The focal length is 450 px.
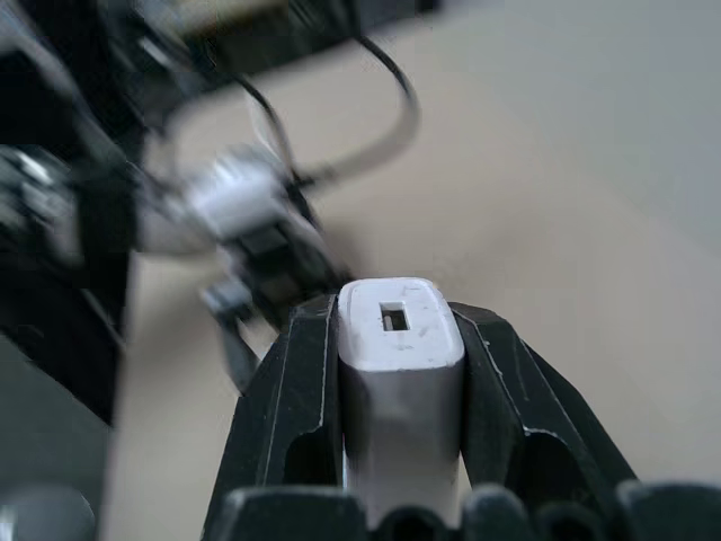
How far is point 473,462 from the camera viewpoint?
2.87 inches

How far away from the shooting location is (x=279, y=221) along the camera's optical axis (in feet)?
0.792

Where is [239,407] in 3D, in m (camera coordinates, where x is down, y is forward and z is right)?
(0.019, 0.062, -0.016)

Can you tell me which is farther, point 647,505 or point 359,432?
point 359,432

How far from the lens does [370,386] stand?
0.236 ft

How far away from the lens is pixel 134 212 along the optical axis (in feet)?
0.939

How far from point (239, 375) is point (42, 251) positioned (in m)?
0.164

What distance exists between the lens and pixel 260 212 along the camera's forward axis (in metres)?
0.227

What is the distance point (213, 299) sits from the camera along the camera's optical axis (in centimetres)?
25.7

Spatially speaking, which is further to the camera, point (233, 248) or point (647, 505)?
point (233, 248)

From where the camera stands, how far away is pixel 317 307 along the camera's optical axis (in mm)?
86

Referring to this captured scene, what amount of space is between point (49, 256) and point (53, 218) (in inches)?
1.19

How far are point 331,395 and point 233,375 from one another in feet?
0.649

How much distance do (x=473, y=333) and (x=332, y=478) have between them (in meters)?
0.034

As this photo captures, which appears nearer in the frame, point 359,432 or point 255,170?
point 359,432

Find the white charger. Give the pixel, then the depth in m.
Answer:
(397, 373), 0.071 m

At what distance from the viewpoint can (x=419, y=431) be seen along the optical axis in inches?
2.99

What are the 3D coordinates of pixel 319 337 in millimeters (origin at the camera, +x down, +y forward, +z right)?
(11, 74, -6)
